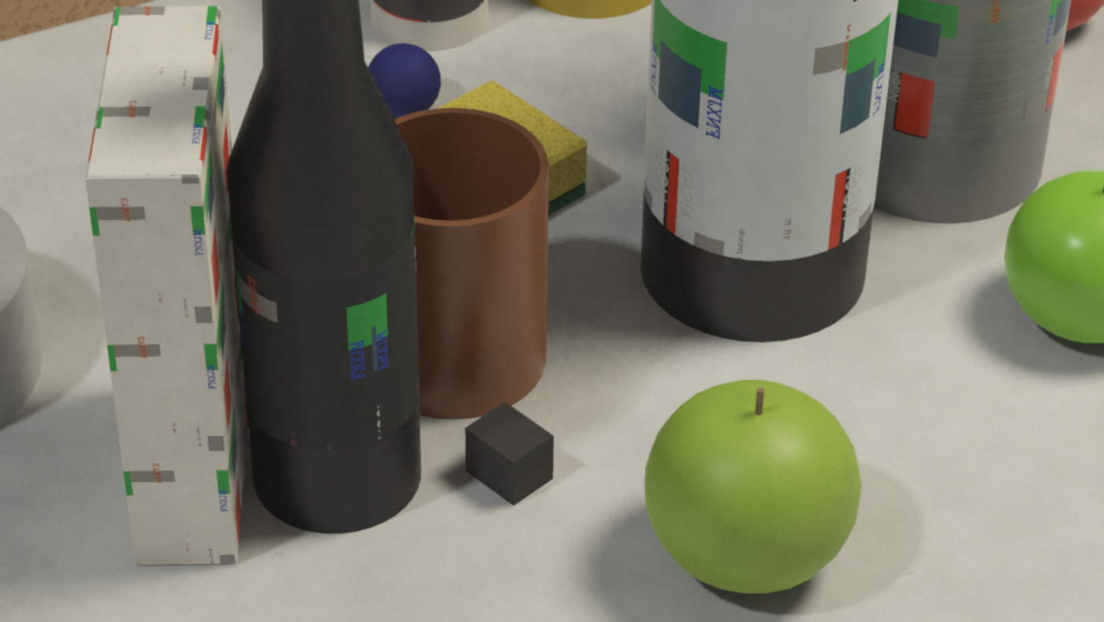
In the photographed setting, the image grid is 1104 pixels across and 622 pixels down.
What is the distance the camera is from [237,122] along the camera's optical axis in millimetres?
1100

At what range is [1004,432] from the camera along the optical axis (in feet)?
3.157

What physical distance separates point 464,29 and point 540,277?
0.223m

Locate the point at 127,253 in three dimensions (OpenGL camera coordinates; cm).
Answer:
(-13.1, 1.8, -81.6)

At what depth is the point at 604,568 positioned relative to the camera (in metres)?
0.908

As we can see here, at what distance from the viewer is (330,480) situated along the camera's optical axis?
2.959ft

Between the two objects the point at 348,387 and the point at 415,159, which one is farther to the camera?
the point at 415,159

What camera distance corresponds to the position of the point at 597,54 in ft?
3.742

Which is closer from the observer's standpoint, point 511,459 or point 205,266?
point 205,266

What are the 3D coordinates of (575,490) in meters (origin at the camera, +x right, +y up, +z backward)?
(0.008, -0.064, -0.937)

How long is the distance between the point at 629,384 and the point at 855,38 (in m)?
0.157

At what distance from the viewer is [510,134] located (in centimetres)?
95.2

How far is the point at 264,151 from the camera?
0.826m

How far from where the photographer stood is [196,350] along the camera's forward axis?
0.843 metres

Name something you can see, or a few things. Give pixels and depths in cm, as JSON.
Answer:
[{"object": "mug", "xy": [478, 259], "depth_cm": 91.7}, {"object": "block", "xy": [509, 453], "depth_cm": 92.0}]

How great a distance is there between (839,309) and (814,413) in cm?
13.5

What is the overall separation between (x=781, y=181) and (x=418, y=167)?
13.3cm

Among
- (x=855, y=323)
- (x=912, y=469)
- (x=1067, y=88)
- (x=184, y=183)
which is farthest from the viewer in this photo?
(x=1067, y=88)
